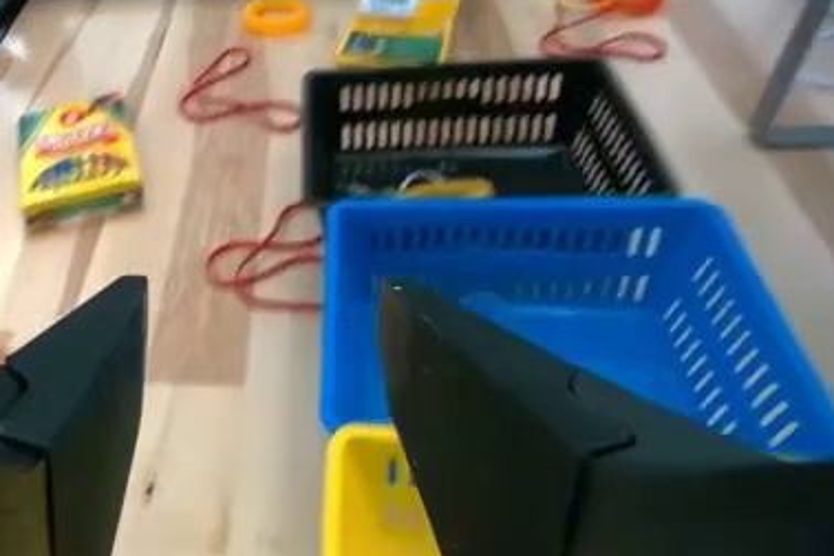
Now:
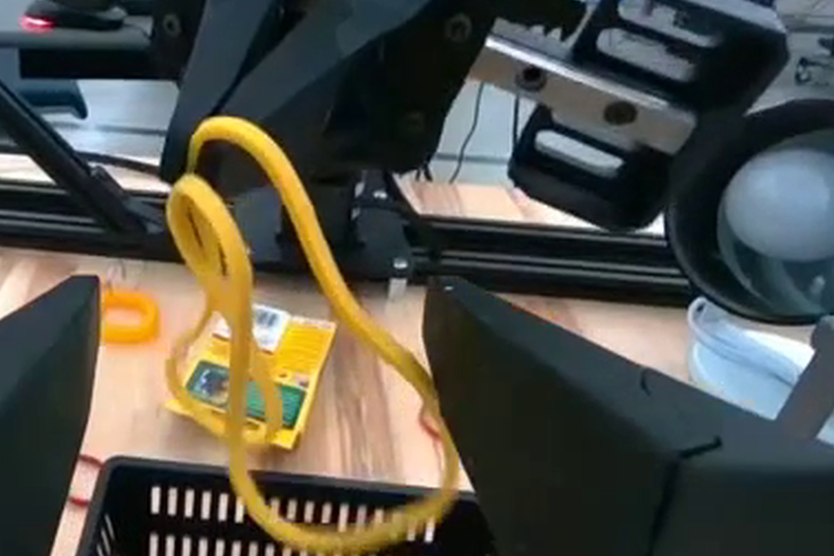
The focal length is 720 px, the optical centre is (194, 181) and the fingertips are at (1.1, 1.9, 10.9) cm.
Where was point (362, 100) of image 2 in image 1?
out of view
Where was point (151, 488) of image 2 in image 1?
[340, 90]
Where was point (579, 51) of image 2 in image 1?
out of view
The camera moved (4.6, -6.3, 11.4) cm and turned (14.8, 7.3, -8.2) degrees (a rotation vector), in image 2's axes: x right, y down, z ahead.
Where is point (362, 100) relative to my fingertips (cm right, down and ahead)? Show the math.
In image 1: out of view, so can't triangulate
Depth by eye: about 15.9 cm
Right of the camera = (x - centre x) * depth / focal length = (362 - 194) * 15.9 / 720 = 3.7 cm
Down from the camera = (y - centre y) * depth / focal length = (100 - 181) * 15.9 / 720 = -1.8 cm
From the fingertips = (right, down, depth) - fingertips = (3.7, -1.8, 15.9) - (1.1, 1.9, 10.9) = (2.6, -3.7, 5.0) cm
Would the fingertips close on that exact spot? no
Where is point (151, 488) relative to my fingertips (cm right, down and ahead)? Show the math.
In image 1: (340, 90)
Lens distortion: small
Without the rotation = (340, 90) rotated by (-14.8, -7.3, 8.2) degrees = (245, 292)
Disparity in y = 292 - 488 = -196 px
Pixels from centre = 292 - 181 = 111 px
Depth = (focal length * move down - pixels from centre * move ahead) / disparity = (720 * (-6.3) - 111 * 11.4) / (-196) = (-4536 - 1265.4) / (-196) = -5801.4 / (-196) = 29.6 cm
Right of the camera = (x - centre x) * depth / focal length = (151 - 194) * 29.6 / 720 = -1.8 cm
Down from the camera = (y - centre y) * depth / focal length = (488 - 181) * 29.6 / 720 = 12.6 cm
From the fingertips = (right, down, depth) - fingertips = (-1.8, 12.6, 29.6) - (1.1, 1.9, 10.9) = (-2.9, 10.7, 18.7) cm
Would the fingertips close on that exact spot? no
